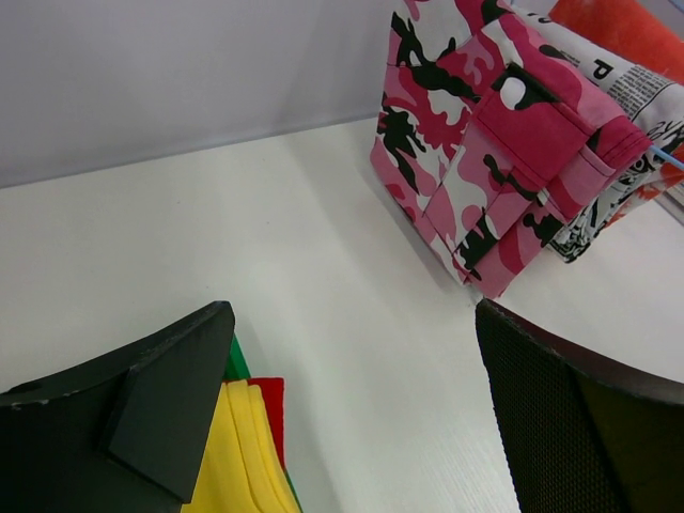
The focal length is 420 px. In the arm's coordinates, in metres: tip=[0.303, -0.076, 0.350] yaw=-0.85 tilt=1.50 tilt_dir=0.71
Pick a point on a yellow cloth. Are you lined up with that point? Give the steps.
Yellow cloth: pixel (241, 480)
Going straight down, the gripper lands at: (309, 470)
Offset right in the image ≈ -0.053 m
Offset up in the image ≈ -0.027 m
Image right, in the arm's axes = (cos(yaw), sin(yaw)) = (cos(-0.85), sin(-0.85)) = (0.660, -0.751)
Image up, in the arm's axes = (-sin(yaw), cos(yaw)) = (0.751, 0.660)
Move = offset right × image right + offset up × image up = -0.053 × (0.660, -0.751) + (-0.027) × (0.751, 0.660) = (-0.055, 0.022) m
New position = tip + move = (0.303, -0.076) + (-0.055, 0.022) = (0.248, -0.054) m
Distance to move = √((-0.055)² + 0.022²) = 0.059 m
Lined up (within 0.02 m)? 0.059 ≥ 0.02, so no
